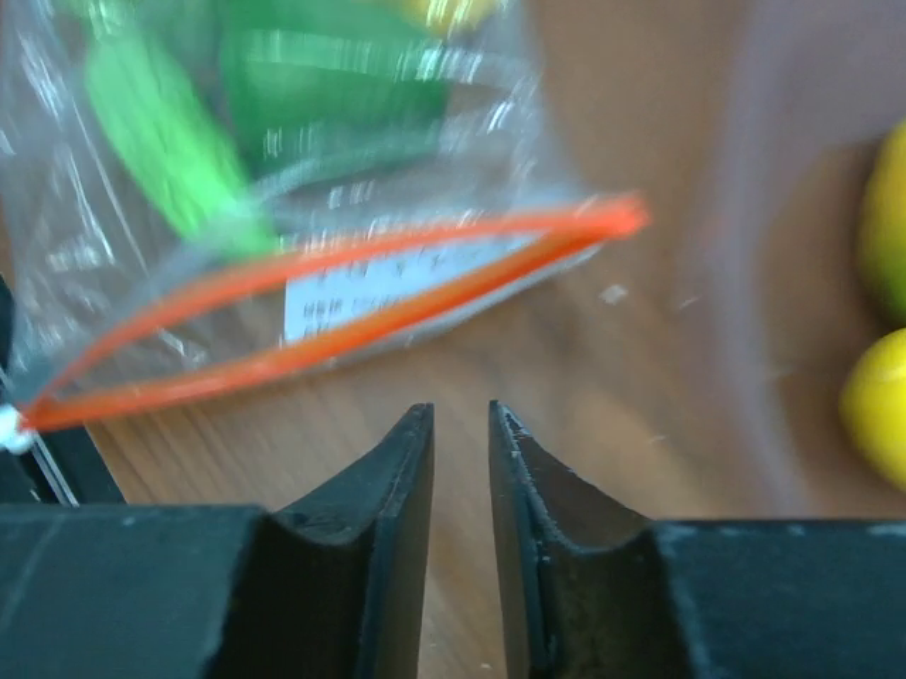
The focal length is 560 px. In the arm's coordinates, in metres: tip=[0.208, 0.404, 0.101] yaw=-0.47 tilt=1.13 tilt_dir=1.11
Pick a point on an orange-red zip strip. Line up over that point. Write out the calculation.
Orange-red zip strip: at (348, 337)
Going straight down, the gripper lands at: (462, 443)
Gap right in the picture: about -0.045 m
Gap up in the picture: about 0.040 m
Picture right, in the arm's axes = (cos(yaw), sin(yaw)) = (cos(-0.47), sin(-0.47)) = (0.892, -0.453)
Picture up, in the arm's axes = (-sin(yaw), cos(yaw)) = (0.453, 0.892)
Move = gap right * picture right + gap up * picture up = -0.045 * (0.892, -0.453) + 0.040 * (0.453, 0.892) = (-0.022, 0.056) m
Goal = tip + move = (0.208, 0.404) + (-0.022, 0.056) = (0.186, 0.460) m
Distance to move = sqrt((-0.022)^2 + 0.056^2) = 0.060 m
Lined up already (within 0.02 m)? 0.060 >= 0.02, so no
